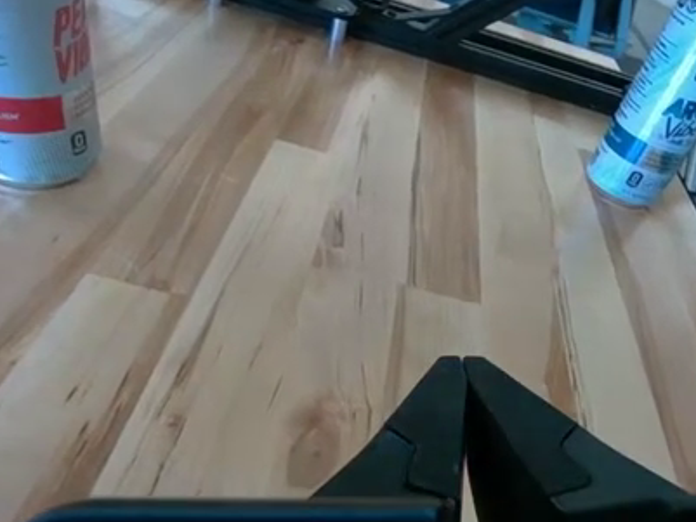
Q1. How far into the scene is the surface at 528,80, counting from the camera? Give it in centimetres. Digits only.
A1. 51.1

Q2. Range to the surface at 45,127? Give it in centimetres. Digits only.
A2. 26.1

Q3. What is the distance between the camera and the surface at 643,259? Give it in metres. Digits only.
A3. 0.346

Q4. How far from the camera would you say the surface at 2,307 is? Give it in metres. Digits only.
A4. 0.229

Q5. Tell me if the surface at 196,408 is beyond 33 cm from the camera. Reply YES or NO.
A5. NO.

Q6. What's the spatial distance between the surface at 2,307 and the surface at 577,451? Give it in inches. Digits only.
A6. 9.0

